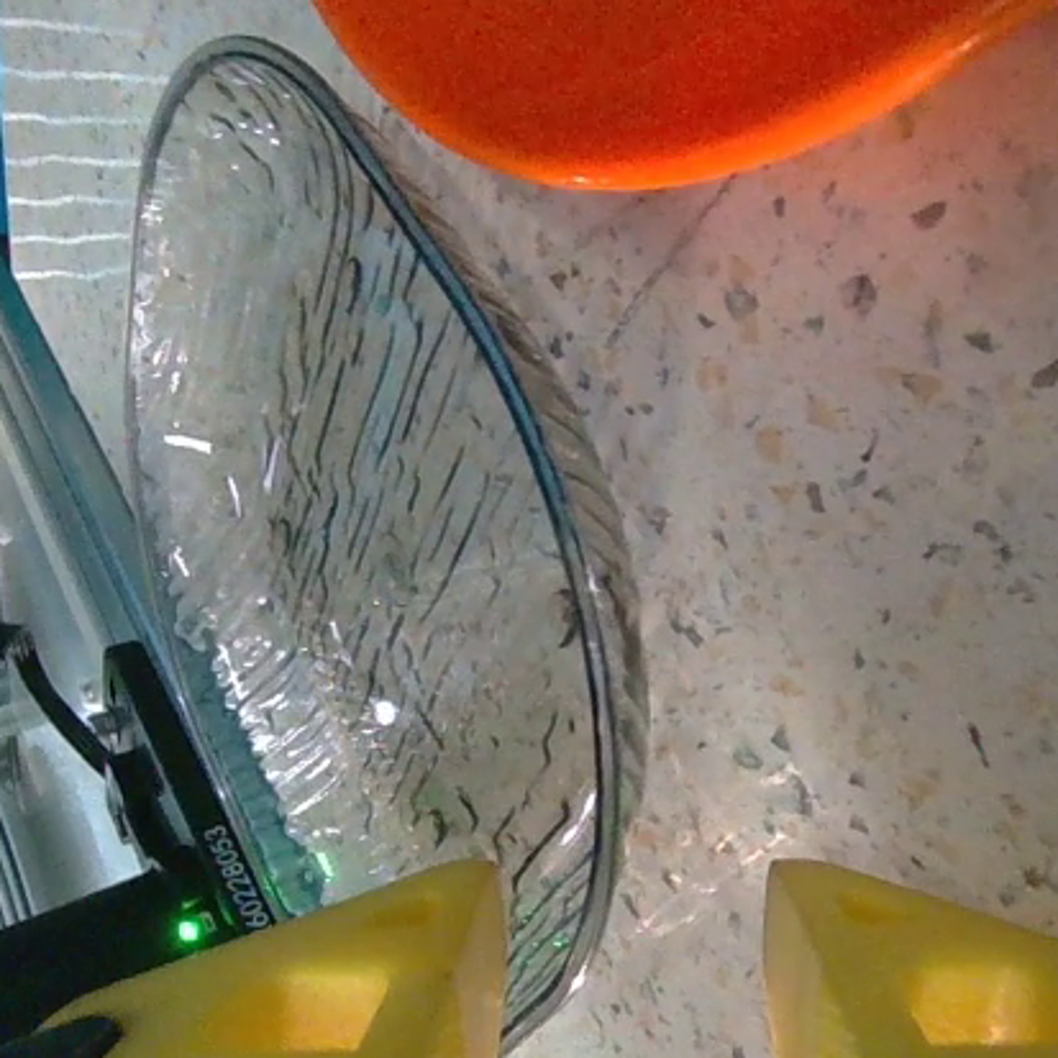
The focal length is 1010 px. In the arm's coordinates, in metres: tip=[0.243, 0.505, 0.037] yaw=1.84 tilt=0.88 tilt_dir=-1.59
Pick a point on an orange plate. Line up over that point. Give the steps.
Orange plate: at (669, 44)
Going straight down, the gripper lands at: (795, 824)
Gap right in the picture: about -0.001 m
Gap up in the picture: about 0.075 m
Picture right, in the arm's axes = (cos(yaw), sin(yaw)) = (cos(1.84), sin(1.84)) = (-0.266, 0.964)
Picture up, in the arm's axes = (-sin(yaw), cos(yaw)) = (-0.964, -0.266)
Move = gap right * picture right + gap up * picture up = -0.001 * (-0.266, 0.964) + 0.075 * (-0.964, -0.266) = (-0.072, -0.021) m
Target = tip + move = (0.243, 0.505) + (-0.072, -0.021) = (0.171, 0.484) m
Distance to move = sqrt((-0.072)^2 + (-0.021)^2) = 0.075 m
Lined up to begin with (within 0.02 m)? 0.075 >= 0.02, so no
